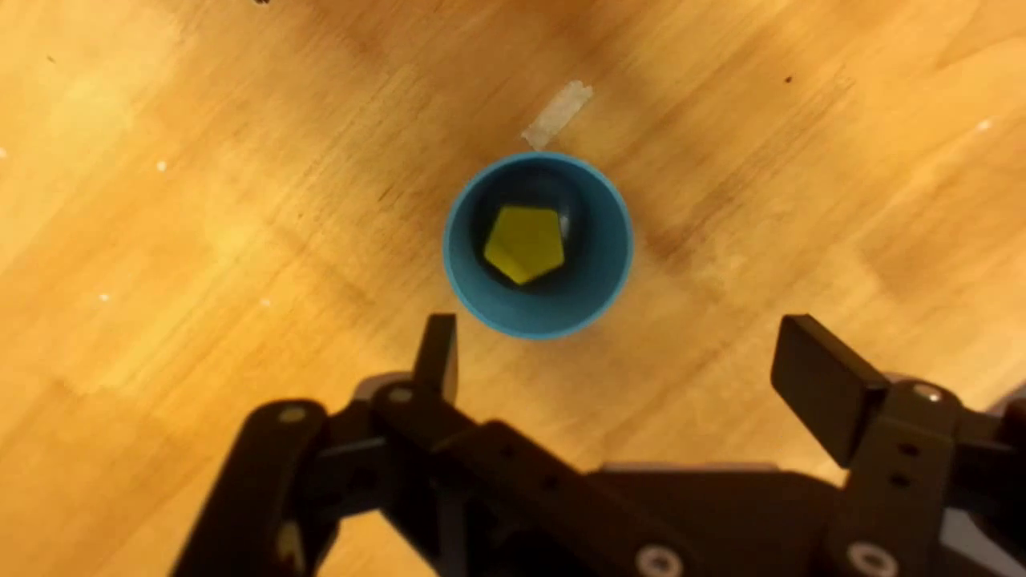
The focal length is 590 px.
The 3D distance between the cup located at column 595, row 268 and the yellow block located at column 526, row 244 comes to 4.3cm.
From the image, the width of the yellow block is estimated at 4.0cm.
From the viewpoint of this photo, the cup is 27.2cm away.
